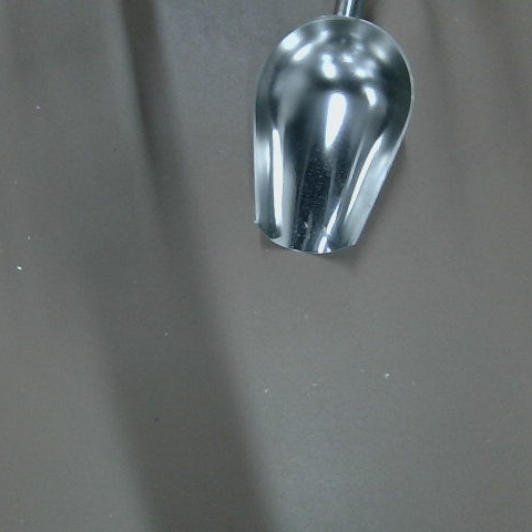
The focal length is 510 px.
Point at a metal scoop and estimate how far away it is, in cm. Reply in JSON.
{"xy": [335, 85], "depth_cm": 32.6}
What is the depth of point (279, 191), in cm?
34.4
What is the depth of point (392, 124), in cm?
32.7
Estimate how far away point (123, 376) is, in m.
0.377
